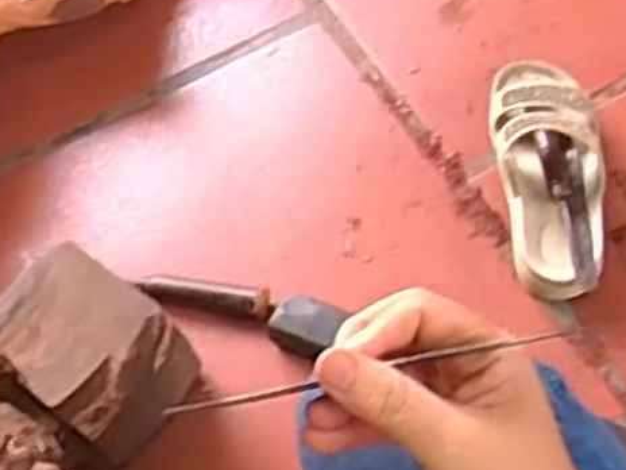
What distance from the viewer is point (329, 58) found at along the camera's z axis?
0.99 metres

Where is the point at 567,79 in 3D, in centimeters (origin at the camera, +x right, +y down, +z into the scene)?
(22.8, -14.0, 89.4)

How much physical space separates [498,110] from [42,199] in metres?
0.42

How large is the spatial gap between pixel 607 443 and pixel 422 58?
1.849 feet

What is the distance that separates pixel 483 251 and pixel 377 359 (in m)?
0.50

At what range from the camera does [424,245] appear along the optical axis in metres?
0.85

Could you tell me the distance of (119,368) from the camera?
74.0 centimetres

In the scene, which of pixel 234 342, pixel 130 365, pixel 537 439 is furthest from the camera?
pixel 234 342

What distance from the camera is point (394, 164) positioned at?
90.7 centimetres

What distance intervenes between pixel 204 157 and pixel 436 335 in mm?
601

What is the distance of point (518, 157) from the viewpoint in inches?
33.53

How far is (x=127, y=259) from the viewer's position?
2.913ft

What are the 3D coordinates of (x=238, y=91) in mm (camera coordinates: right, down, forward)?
(-72, -138, 986)

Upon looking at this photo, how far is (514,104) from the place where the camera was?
0.87 metres

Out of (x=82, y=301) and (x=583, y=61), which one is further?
(x=583, y=61)

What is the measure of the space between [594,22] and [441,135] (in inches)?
7.50

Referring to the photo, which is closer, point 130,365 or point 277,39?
point 130,365

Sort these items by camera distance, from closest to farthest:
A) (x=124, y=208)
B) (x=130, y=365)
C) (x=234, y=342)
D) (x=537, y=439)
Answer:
(x=537, y=439) < (x=130, y=365) < (x=234, y=342) < (x=124, y=208)

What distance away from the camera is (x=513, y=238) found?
83.8cm

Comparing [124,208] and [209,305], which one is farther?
[124,208]

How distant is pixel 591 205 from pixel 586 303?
0.08 metres

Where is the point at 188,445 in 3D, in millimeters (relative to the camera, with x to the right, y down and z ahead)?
(-94, 160, 782)

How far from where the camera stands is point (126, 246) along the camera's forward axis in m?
0.90
